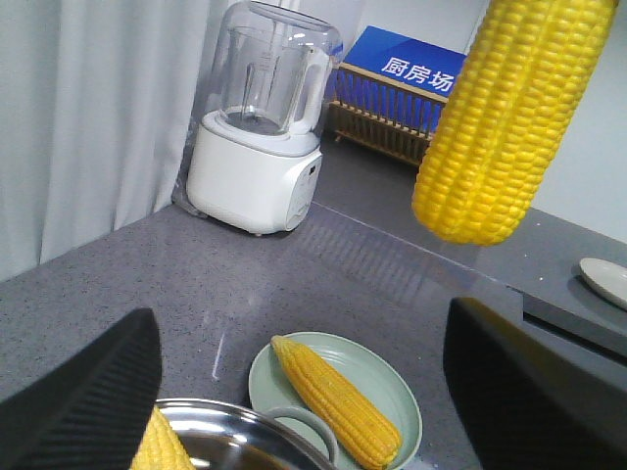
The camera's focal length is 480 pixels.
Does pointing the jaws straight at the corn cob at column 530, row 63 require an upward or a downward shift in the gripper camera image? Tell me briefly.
Move up in the image.
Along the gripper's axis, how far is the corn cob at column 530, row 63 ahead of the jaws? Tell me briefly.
Around 0.064 m forward.
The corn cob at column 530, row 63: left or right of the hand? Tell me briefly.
I'd say right.
